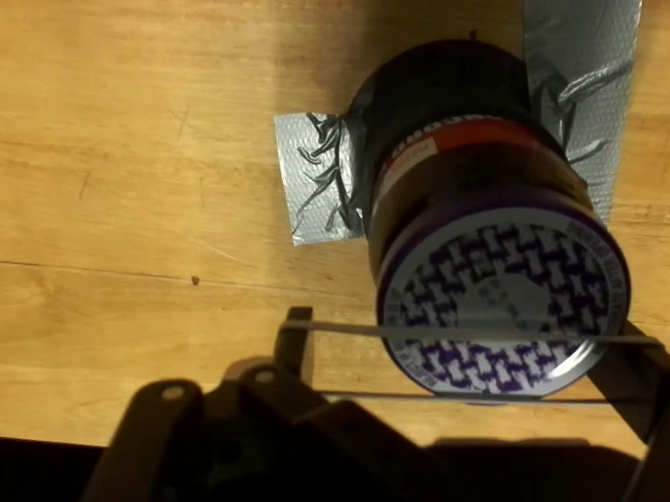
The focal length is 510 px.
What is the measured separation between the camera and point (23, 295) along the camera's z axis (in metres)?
0.312

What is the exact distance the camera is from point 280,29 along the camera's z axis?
0.230 meters

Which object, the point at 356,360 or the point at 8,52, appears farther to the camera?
the point at 356,360

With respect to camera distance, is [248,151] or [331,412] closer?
[331,412]

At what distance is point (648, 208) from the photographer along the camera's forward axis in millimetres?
251

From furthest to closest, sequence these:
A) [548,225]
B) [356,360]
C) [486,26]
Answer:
[356,360]
[486,26]
[548,225]

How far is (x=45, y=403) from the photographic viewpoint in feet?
1.154

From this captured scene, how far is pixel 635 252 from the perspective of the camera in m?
0.263

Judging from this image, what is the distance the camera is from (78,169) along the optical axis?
0.270m

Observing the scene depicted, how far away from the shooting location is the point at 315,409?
3.81 inches

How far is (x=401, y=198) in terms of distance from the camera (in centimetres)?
14.9

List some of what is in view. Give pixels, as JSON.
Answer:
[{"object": "thin pale elastic", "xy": [344, 328]}]

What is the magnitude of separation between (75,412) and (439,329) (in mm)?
309

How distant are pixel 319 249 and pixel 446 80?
0.372 ft

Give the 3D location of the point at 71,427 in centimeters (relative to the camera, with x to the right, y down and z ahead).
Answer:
(-18.1, 12.2, 36.0)

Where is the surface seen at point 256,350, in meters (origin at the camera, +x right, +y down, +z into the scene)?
(-0.047, 0.061, 0.315)

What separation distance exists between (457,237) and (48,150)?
0.754 ft

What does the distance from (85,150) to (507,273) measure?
0.224 meters
